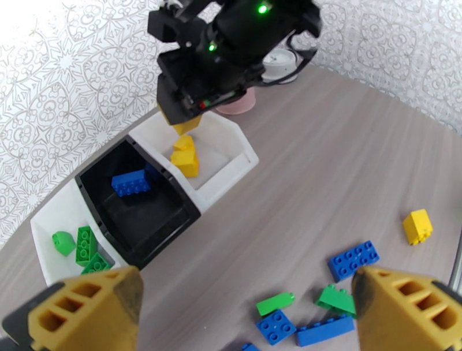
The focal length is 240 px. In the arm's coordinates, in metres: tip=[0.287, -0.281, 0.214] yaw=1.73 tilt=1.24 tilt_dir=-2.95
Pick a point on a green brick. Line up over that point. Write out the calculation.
Green brick: at (283, 300)
Where the gripper would land: (257, 323)
Offset right in the image ~ 0.029 m
Offset up in the image ~ 0.027 m
Image right, in the arm's axes = (cos(yaw), sin(yaw)) = (cos(1.73), sin(1.73)) = (-0.159, 0.987)
Image up, in the arm's axes = (-sin(yaw), cos(yaw)) = (-0.987, -0.159)
Move = offset right * image right + offset up * image up = 0.029 * (-0.159, 0.987) + 0.027 * (-0.987, -0.159) = (-0.031, 0.024) m
Target = tip + move = (0.287, -0.281) + (-0.031, 0.024) = (0.256, -0.257) m
Length of the move = sqrt((-0.031)**2 + 0.024**2) = 0.039 m
Lined up before moving (within 0.02 m)? 0.039 >= 0.02, so no
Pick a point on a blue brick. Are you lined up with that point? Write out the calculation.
Blue brick: at (343, 265)
Where the gripper would land: (257, 323)
Offset right in the image ~ 0.108 m
Offset up in the image ~ 0.064 m
Image right, in the arm's axes = (cos(yaw), sin(yaw)) = (cos(1.73), sin(1.73)) = (-0.159, 0.987)
Image up, in the arm's axes = (-sin(yaw), cos(yaw)) = (-0.987, -0.159)
Move = offset right * image right + offset up * image up = 0.108 * (-0.159, 0.987) + 0.064 * (-0.987, -0.159) = (-0.080, 0.096) m
Target = tip + move = (0.287, -0.281) + (-0.080, 0.096) = (0.207, -0.185) m
Length of the move = sqrt((-0.080)**2 + 0.096**2) = 0.125 m
Lined up (within 0.02 m)? 0.125 >= 0.02, so no
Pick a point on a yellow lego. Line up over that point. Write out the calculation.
Yellow lego: at (417, 224)
Where the gripper would land: (257, 323)
Offset right in the image ~ 0.232 m
Offset up in the image ~ 0.094 m
Image right, in the arm's axes = (cos(yaw), sin(yaw)) = (cos(1.73), sin(1.73)) = (-0.159, 0.987)
Image up, in the arm's axes = (-sin(yaw), cos(yaw)) = (-0.987, -0.159)
Move = offset right * image right + offset up * image up = 0.232 * (-0.159, 0.987) + 0.094 * (-0.987, -0.159) = (-0.130, 0.214) m
Target = tip + move = (0.287, -0.281) + (-0.130, 0.214) = (0.157, -0.067) m
Length of the move = sqrt((-0.130)**2 + 0.214**2) = 0.250 m
Lined up before moving (within 0.02 m)? 0.250 >= 0.02, so no
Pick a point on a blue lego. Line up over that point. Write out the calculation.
Blue lego: at (126, 184)
Where the gripper would land: (257, 323)
Offset right in the image ~ -0.206 m
Offset up in the image ~ 0.200 m
Image right, in the arm's axes = (cos(yaw), sin(yaw)) = (cos(1.73), sin(1.73)) = (-0.159, 0.987)
Image up, in the arm's axes = (-sin(yaw), cos(yaw)) = (-0.987, -0.159)
Move = offset right * image right + offset up * image up = -0.206 * (-0.159, 0.987) + 0.200 * (-0.987, -0.159) = (-0.165, -0.235) m
Target = tip + move = (0.287, -0.281) + (-0.165, -0.235) = (0.122, -0.516) m
Length of the move = sqrt((-0.165)**2 + (-0.235)**2) = 0.287 m
Lined up before moving (within 0.02 m)? 0.287 >= 0.02, so no
